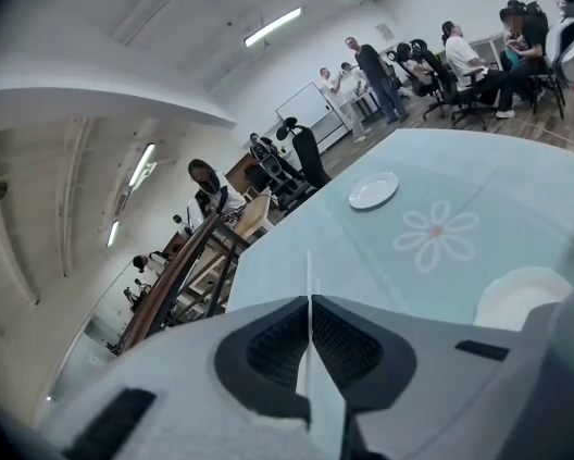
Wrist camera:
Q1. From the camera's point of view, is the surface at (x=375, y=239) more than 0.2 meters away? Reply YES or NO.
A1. YES

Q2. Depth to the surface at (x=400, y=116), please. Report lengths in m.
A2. 2.24 meters

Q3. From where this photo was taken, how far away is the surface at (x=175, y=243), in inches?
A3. 188 inches

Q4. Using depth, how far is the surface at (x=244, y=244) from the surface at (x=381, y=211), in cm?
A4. 93 centimeters

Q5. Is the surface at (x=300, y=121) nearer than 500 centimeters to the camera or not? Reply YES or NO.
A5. YES

